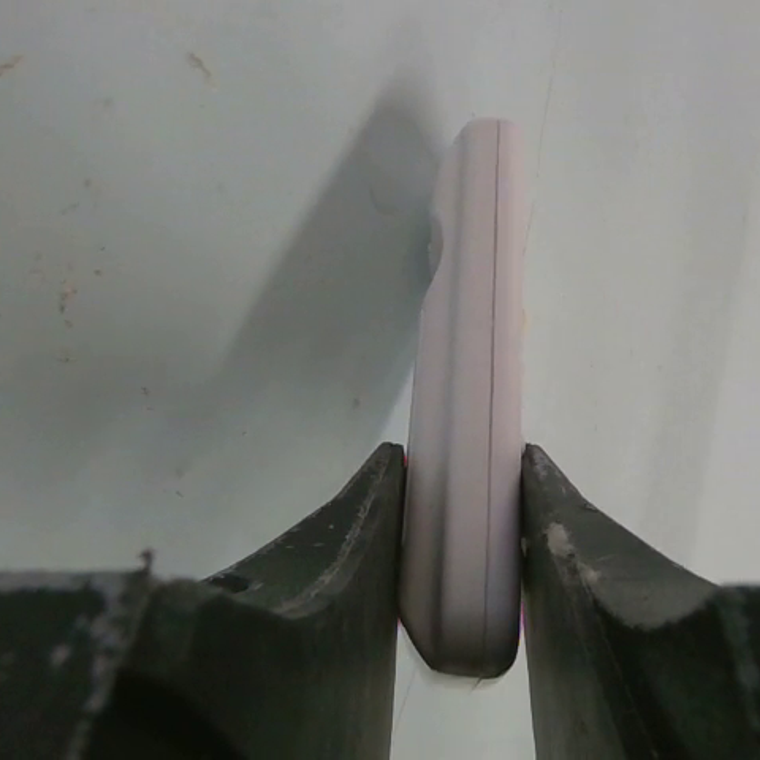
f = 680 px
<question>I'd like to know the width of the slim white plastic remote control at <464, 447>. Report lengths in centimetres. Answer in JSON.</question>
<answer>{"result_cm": 2.1}</answer>
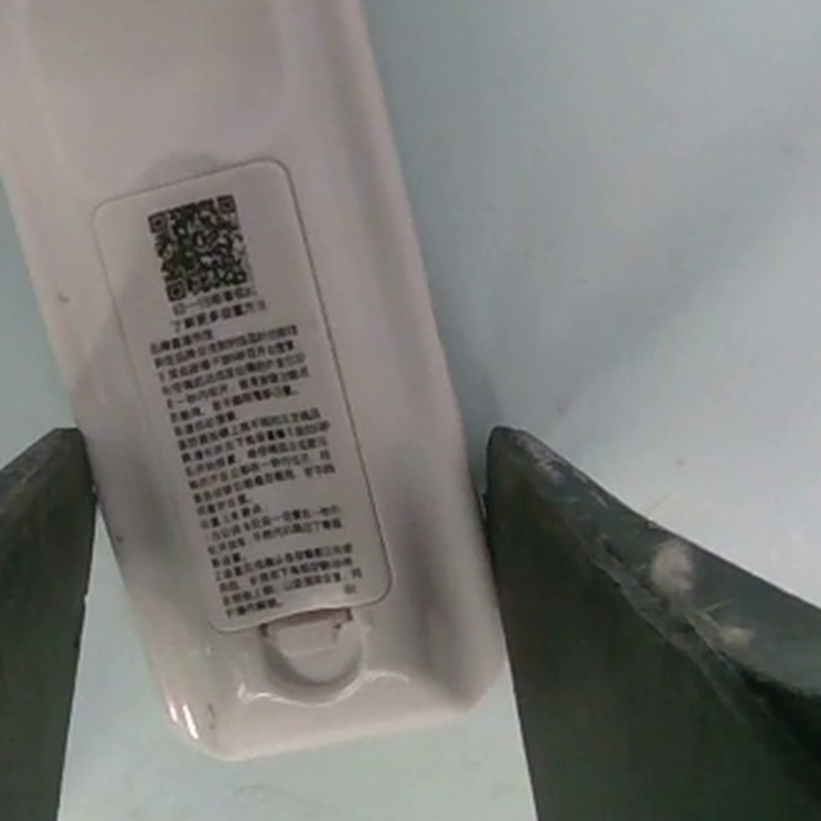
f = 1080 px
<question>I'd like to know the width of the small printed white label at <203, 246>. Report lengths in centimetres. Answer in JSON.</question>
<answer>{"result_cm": 2.3}</answer>
